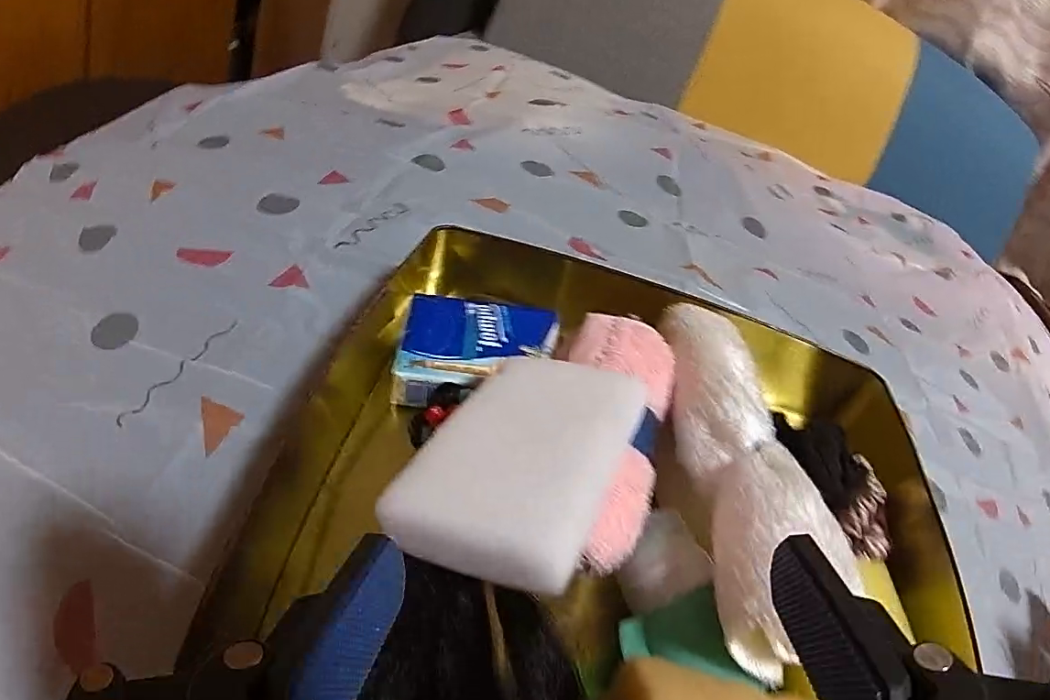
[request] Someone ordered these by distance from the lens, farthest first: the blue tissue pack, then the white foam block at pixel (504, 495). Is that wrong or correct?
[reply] correct
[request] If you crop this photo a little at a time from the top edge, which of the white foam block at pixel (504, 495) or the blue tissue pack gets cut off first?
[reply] the blue tissue pack
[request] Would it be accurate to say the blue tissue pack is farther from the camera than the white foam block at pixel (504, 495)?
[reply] yes
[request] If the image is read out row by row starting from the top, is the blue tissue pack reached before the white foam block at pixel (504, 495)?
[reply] yes
